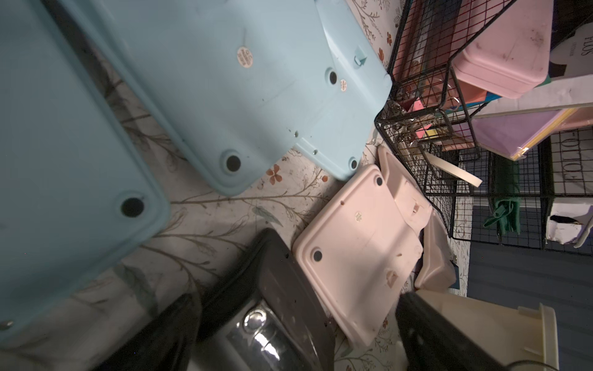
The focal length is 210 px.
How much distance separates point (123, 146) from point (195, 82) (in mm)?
38

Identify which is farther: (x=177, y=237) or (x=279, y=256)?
(x=279, y=256)

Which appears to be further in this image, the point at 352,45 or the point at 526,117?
the point at 526,117

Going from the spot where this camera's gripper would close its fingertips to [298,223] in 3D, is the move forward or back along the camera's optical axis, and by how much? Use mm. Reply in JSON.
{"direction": "forward", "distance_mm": 76}

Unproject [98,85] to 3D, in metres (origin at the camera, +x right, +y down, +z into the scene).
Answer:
(-0.087, -0.041, 0.091)

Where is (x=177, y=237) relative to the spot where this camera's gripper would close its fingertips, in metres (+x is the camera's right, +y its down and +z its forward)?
(-0.063, -0.025, 0.014)

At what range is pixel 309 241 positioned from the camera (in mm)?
163

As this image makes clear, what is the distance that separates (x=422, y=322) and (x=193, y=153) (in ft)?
0.378

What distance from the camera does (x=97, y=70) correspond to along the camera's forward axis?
0.091m

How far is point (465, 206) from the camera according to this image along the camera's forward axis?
0.630 metres

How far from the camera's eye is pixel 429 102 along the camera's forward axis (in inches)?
10.36

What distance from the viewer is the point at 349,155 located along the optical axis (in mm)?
195

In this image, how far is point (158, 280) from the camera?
103 millimetres

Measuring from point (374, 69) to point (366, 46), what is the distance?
0.020 metres

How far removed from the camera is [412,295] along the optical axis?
0.295 feet

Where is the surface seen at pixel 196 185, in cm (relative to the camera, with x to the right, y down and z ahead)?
(-5.6, 0.0, 11.7)

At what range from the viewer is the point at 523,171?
32.3 cm

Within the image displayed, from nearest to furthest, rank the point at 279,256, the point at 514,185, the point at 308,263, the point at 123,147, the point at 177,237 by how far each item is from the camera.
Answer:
the point at 123,147 < the point at 177,237 < the point at 279,256 < the point at 308,263 < the point at 514,185

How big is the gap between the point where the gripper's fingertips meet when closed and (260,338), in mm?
24

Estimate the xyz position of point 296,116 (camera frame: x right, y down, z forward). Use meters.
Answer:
(0.000, -0.041, 0.132)

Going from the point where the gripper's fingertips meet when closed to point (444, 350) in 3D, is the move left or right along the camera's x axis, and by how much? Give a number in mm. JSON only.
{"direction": "right", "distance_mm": 47}

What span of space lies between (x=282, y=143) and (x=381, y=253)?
14.2 centimetres

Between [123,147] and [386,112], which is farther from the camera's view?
[386,112]

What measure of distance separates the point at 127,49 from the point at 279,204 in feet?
0.368

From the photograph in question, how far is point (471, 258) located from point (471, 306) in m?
0.598

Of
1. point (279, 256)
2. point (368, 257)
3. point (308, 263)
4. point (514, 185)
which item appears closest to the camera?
point (279, 256)

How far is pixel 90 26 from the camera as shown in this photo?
0.236 ft
